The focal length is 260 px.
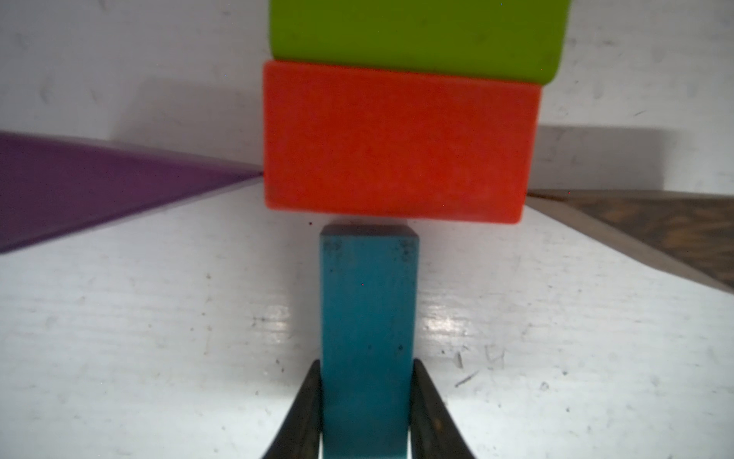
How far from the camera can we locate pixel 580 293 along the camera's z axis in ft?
0.32

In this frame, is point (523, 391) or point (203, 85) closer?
point (203, 85)

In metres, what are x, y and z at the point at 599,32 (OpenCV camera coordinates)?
(0.071, -0.057, 0.079)

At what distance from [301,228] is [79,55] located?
7.9 cm

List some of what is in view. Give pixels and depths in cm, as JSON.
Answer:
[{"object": "red brick", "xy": [397, 141], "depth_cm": 5.6}, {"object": "purple wedge", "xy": [96, 185], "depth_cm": 5.5}, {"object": "green brick", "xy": [418, 33], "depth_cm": 5.1}, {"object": "brown wedge", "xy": [656, 229], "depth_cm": 6.3}, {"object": "blue bar", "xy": [368, 301], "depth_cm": 7.8}]

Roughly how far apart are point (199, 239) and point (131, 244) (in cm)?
2.3

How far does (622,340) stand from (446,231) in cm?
8.2

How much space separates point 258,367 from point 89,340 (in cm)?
6.0

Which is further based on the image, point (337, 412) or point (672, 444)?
point (672, 444)

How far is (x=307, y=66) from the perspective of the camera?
5.2cm

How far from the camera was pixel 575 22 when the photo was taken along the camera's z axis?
7.8 cm

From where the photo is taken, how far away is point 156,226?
0.09m

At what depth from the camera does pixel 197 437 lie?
104 mm

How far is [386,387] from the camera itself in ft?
0.28

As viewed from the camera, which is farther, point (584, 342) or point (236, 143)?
point (584, 342)

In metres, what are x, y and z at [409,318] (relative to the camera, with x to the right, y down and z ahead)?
(0.013, 0.025, 0.080)

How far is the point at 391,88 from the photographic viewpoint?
0.05m

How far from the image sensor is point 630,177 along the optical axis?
0.09m
